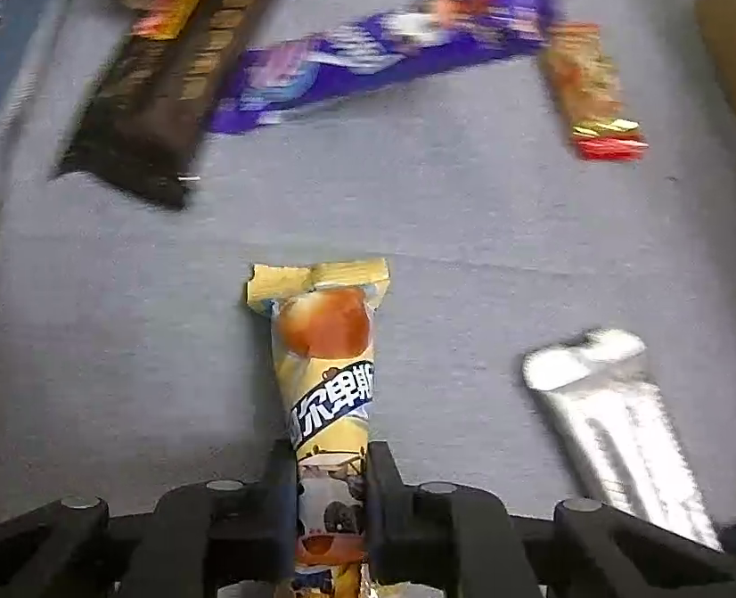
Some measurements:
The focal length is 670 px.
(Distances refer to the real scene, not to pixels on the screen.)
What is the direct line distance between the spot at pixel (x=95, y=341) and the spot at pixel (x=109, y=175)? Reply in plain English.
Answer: Taking depth into account, the spot at pixel (x=95, y=341) and the spot at pixel (x=109, y=175) are 0.057 metres apart.
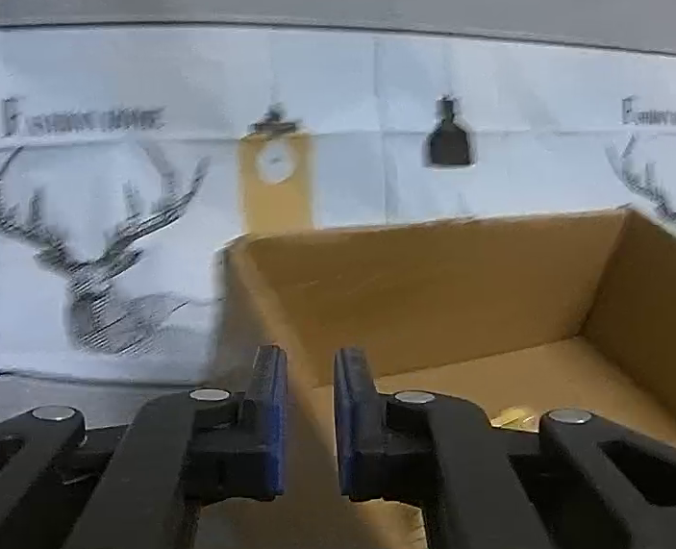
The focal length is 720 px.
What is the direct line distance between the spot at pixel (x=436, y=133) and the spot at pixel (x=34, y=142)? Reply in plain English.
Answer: Taking depth into account, the spot at pixel (x=436, y=133) and the spot at pixel (x=34, y=142) are 0.349 metres apart.
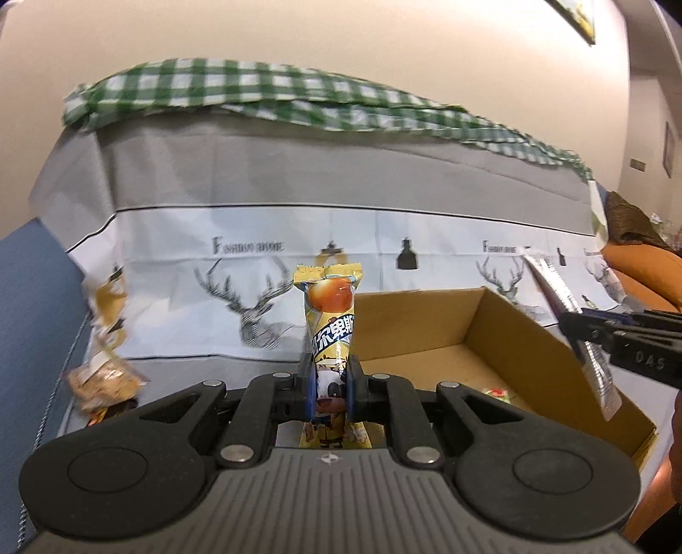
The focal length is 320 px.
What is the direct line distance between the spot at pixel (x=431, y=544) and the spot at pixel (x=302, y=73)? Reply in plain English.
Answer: Taking depth into account, the spot at pixel (x=431, y=544) and the spot at pixel (x=302, y=73) are 0.679 metres apart.
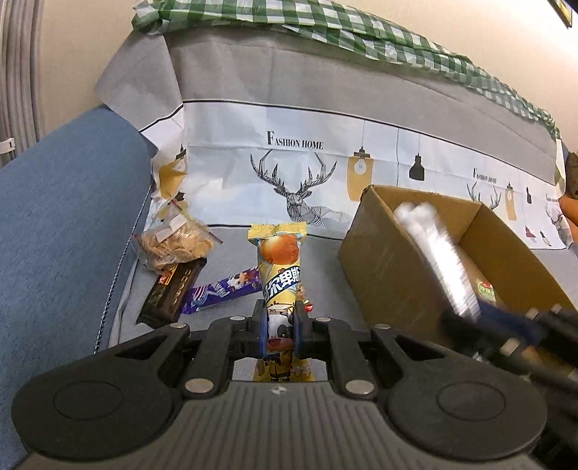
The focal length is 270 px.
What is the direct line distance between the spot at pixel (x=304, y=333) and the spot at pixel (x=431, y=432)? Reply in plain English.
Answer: Taking depth into account, the spot at pixel (x=304, y=333) and the spot at pixel (x=431, y=432) are 0.068 metres apart.
